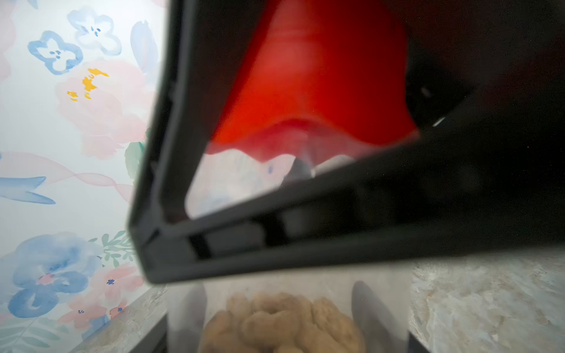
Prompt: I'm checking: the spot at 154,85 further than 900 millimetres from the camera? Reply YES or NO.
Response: NO.

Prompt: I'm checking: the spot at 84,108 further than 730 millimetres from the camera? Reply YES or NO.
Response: NO.

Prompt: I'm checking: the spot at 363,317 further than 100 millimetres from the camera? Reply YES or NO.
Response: NO.

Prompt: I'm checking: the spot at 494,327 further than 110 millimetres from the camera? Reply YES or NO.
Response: YES.

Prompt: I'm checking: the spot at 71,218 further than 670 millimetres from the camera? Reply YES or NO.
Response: NO.

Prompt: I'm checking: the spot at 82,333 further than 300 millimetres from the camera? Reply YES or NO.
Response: YES.

